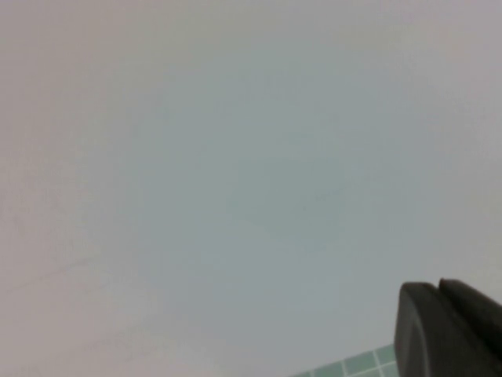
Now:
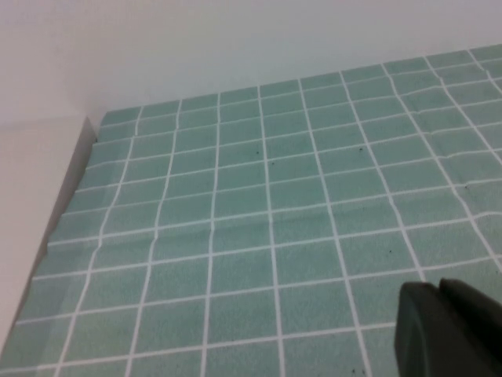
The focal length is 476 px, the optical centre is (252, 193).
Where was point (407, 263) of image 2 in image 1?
out of view
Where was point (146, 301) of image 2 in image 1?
out of view
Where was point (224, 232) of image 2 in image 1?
out of view
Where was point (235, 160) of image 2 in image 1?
out of view
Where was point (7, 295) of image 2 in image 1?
out of view
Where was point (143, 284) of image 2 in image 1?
out of view
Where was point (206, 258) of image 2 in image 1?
out of view
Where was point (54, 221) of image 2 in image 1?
out of view
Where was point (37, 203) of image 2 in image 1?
out of view
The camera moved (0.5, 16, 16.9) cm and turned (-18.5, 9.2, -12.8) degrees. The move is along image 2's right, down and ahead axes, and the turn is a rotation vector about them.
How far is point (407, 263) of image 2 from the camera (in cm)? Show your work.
Match in image 1: out of view, so can't triangulate
Depth by eye: about 33.8 cm
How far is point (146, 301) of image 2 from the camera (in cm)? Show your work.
Match in image 1: out of view, so can't triangulate
Depth by eye: about 35.2 cm
